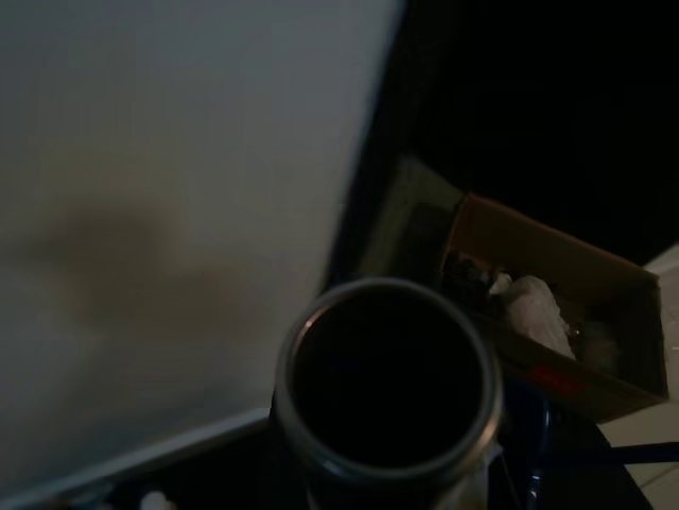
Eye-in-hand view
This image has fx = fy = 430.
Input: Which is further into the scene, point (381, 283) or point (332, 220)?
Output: point (332, 220)
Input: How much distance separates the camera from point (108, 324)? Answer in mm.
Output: 275 mm.
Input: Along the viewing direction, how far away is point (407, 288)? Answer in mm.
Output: That's 85 mm.
